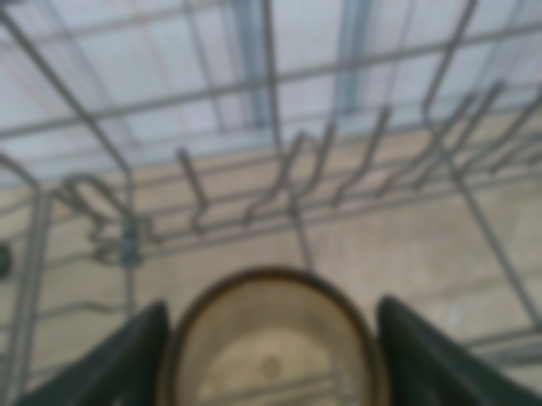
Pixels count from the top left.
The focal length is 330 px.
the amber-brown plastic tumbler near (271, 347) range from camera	20.9 cm
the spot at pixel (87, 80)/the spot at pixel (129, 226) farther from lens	the spot at pixel (87, 80)
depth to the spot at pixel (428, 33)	26.2 cm
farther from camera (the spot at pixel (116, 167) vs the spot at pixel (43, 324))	the spot at pixel (116, 167)
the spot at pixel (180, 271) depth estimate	24.1 cm
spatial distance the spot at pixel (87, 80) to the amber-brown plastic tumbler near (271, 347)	24.5 cm
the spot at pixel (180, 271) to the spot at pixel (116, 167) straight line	13.5 cm
